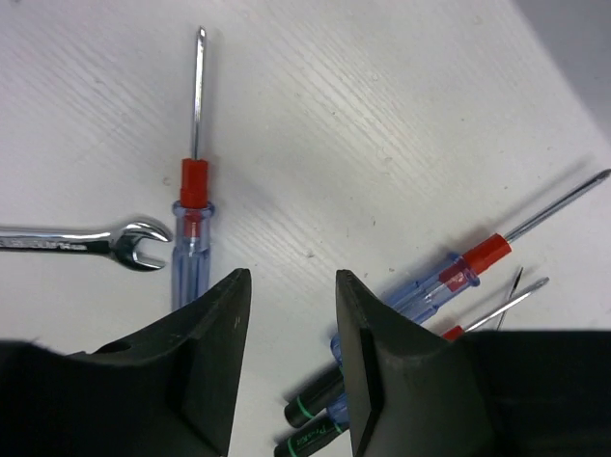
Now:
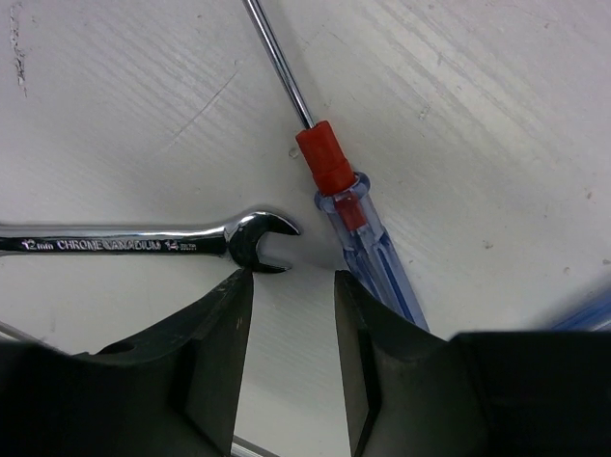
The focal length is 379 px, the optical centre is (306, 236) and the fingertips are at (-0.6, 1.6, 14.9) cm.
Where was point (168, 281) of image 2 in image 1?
[59, 275]
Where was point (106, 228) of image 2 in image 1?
[9, 230]
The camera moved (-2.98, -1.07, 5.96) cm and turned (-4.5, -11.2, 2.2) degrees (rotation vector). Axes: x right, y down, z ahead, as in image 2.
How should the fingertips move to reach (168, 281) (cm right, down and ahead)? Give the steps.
Match in image 1: (59, 275)
Lens distortion: small
Corrected for the turn = (59, 275) rotated by (4.5, 11.2, -2.2) degrees = (156, 250)
Parallax in y = 250 - 281 = -31 px
Pixels from centre = 250 - 236 = 14 px
Depth = (focal length · move down - pixels from centre · move ahead) / parallax = (379 · (-1.07) - 14 · 5.96) / (-31) = (-405.53 - 83.44) / (-31) = -488.97 / (-31) = 15.8 cm
Right of the camera = (x - centre x) · depth / focal length = (168 - 306) · 15.8 / 379 = -5.8 cm
Down from the camera = (y - centre y) · depth / focal length = (281 - 236) · 15.8 / 379 = 1.9 cm
From the fingertips = (right, down, depth) - fingertips = (-5.8, 1.9, 15.8) - (-0.6, 1.6, 14.9) = (-5.2, 0.3, 0.9) cm
Would closing now pinch that exact spot? no
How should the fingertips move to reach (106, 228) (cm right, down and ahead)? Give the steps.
Match in image 1: (9, 230)
Lens distortion: small
Corrected for the turn = (9, 230) rotated by (4.5, 11.2, -2.2) degrees = (113, 211)
Parallax in y = 211 - 228 = -17 px
Pixels from centre = 211 - 236 = -25 px
Depth = (focal length · move down - pixels from centre · move ahead) / parallax = (379 · (-1.07) - (-25) · 5.96) / (-17) = (-405.53 - (-149)) / (-17) = -256.53 / (-17) = 15.1 cm
Right of the camera = (x - centre x) · depth / focal length = (106 - 306) · 15.1 / 379 = -8.0 cm
Down from the camera = (y - centre y) · depth / focal length = (228 - 236) · 15.1 / 379 = -0.3 cm
From the fingertips = (right, down, depth) - fingertips = (-8.0, -0.3, 15.1) - (-0.6, 1.6, 14.9) = (-7.4, -1.9, 0.2) cm
Would closing now pinch that exact spot? no
